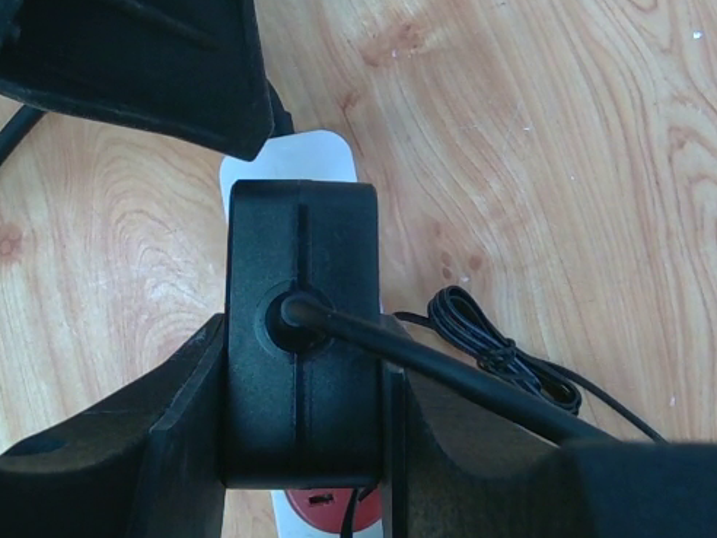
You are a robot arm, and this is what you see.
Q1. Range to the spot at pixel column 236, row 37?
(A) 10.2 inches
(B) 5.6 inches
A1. (B) 5.6 inches

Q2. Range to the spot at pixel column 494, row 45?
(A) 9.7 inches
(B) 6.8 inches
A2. (A) 9.7 inches

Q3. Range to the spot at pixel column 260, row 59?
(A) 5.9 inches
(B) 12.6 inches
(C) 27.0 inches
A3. (A) 5.9 inches

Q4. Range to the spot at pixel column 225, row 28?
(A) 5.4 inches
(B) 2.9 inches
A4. (A) 5.4 inches

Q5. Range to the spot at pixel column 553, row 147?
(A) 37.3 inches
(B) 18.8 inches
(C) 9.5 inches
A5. (C) 9.5 inches

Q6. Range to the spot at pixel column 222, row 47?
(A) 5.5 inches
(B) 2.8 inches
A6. (A) 5.5 inches

